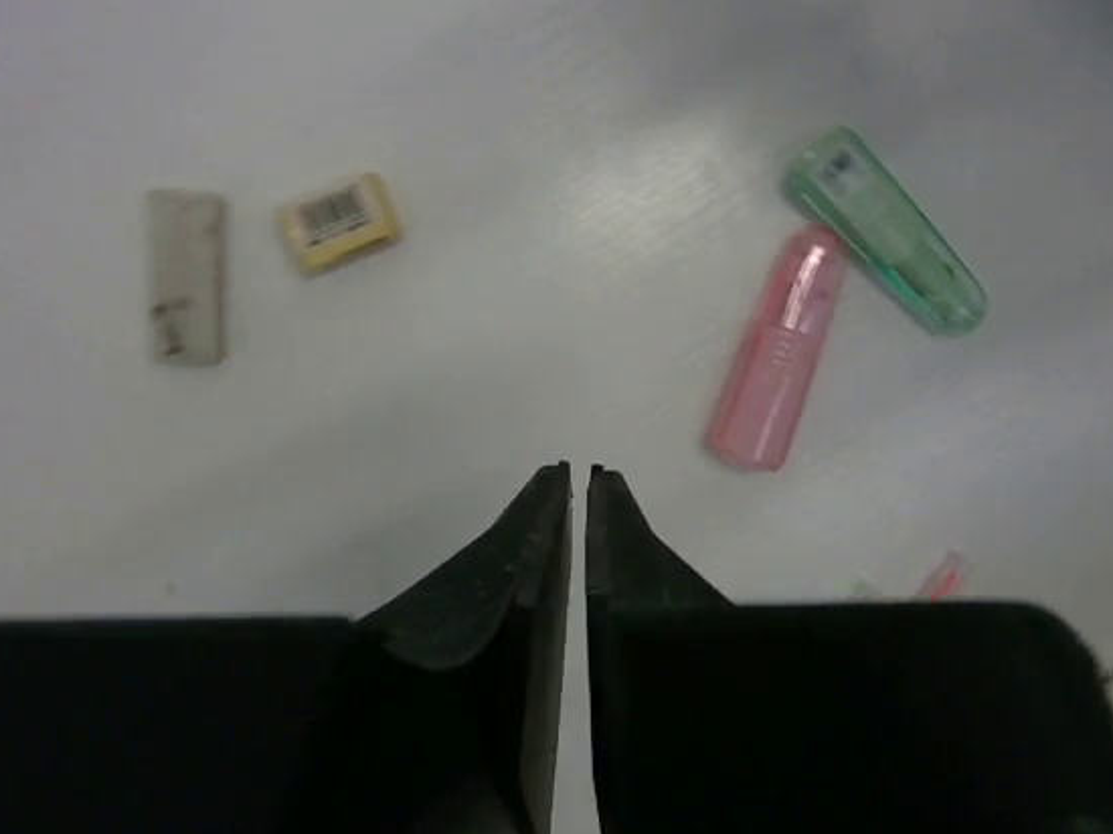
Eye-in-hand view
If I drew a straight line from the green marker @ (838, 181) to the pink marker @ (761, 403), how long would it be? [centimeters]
8 centimeters
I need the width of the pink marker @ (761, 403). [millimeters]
25 millimeters
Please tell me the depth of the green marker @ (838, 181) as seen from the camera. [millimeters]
264 millimeters
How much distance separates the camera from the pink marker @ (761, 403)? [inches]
11 inches
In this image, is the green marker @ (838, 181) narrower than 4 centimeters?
Yes
